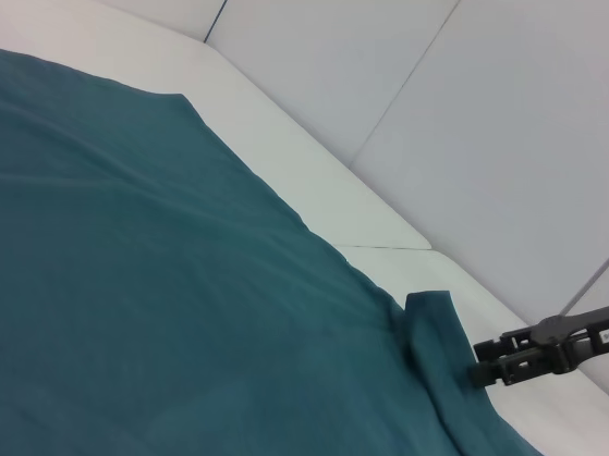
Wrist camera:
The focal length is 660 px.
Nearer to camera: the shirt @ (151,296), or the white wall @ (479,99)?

The shirt, it seems.

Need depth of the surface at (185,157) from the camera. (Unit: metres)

Roughly 0.675 metres.

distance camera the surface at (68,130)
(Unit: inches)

Maybe 22.6 inches.

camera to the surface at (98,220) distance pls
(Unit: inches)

The surface at (98,220) sits about 18.7 inches away.

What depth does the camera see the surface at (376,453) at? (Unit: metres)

Approximately 0.426 metres.

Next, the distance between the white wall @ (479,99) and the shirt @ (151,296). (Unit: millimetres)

My estimate is 614 millimetres.

